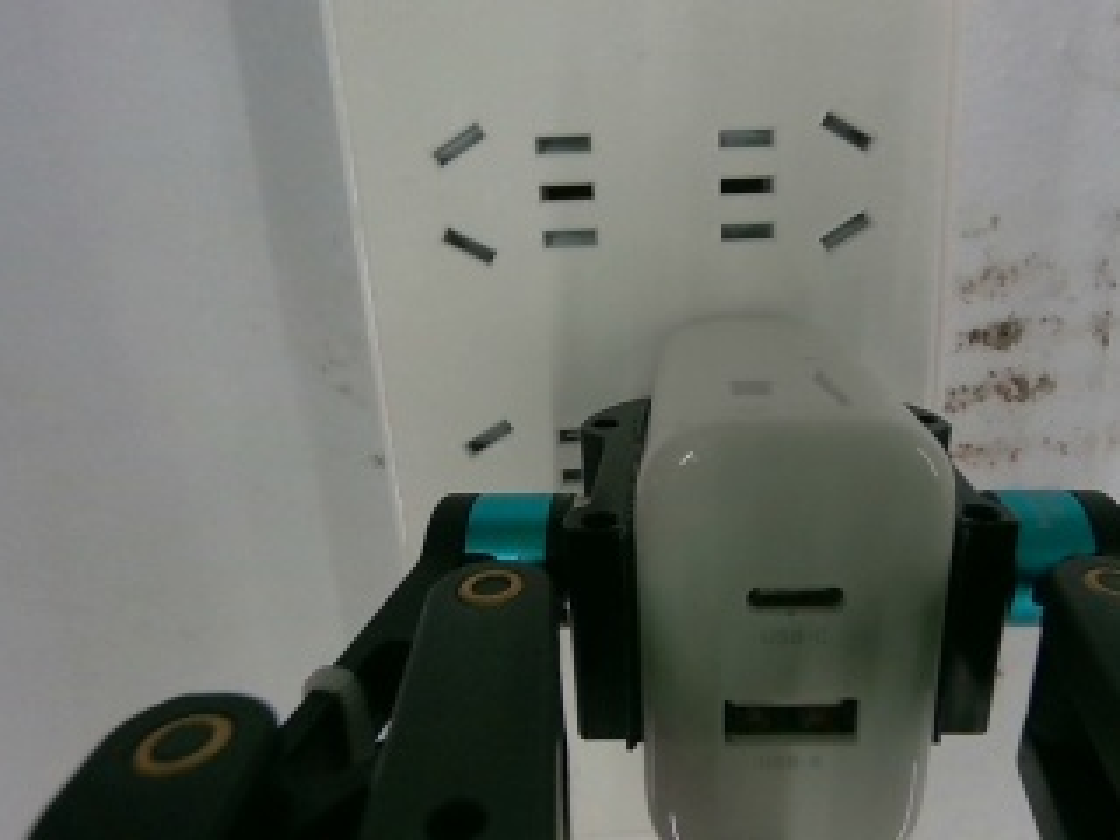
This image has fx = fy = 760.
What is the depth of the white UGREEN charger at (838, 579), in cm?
7.2
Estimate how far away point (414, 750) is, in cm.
5.3
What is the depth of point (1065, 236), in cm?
13.9
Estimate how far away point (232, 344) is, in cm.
13.7
